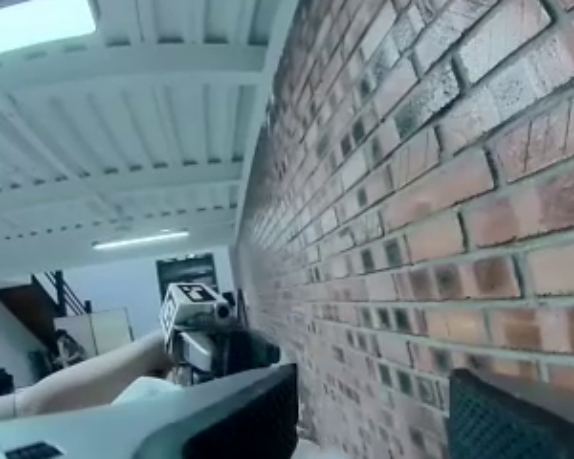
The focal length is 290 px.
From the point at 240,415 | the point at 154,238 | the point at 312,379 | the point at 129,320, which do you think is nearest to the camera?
the point at 240,415

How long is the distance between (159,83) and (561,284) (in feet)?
5.597

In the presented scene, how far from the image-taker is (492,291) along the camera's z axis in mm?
265

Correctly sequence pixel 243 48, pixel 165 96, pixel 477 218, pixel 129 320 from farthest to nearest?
pixel 129 320 → pixel 165 96 → pixel 243 48 → pixel 477 218

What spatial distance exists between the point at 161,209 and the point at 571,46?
13.067ft

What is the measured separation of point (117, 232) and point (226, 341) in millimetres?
3991

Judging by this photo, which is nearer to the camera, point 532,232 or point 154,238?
point 532,232

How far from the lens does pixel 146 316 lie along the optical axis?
5.667 m

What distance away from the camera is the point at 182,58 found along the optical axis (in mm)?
1361

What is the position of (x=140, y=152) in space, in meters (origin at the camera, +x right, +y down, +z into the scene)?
(-1.212, -0.617, 2.342)

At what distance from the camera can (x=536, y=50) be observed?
175 mm

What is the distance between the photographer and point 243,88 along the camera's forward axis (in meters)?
1.796

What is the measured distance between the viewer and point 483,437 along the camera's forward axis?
0.058 meters

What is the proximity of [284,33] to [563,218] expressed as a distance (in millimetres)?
1067

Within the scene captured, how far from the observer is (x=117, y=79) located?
1310 mm

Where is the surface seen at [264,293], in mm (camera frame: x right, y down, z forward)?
(-170, 471, 2171)

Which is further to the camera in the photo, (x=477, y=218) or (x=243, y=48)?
(x=243, y=48)

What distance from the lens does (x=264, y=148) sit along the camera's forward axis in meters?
1.432

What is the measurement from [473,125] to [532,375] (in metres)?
0.285

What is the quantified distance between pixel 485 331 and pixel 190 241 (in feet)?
13.580

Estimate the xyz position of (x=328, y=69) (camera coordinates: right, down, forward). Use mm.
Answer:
(82, -371, 624)

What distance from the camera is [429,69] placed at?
317 mm

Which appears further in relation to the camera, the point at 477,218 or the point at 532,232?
the point at 477,218
